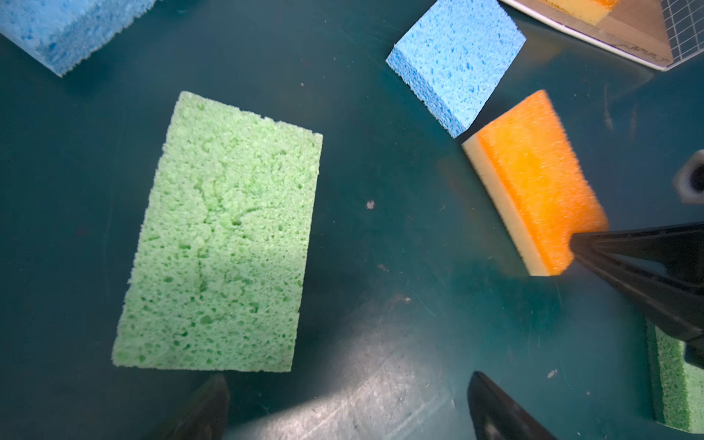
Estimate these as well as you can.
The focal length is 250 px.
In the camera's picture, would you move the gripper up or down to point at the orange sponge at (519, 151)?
up
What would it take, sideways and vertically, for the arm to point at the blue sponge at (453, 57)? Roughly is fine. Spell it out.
right eight centimetres, up twelve centimetres
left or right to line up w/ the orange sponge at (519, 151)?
right
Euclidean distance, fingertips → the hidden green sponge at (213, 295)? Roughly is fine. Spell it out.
six centimetres
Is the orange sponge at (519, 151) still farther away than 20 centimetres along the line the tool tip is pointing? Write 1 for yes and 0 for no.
0
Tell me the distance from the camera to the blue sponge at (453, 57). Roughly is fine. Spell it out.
eighteen centimetres
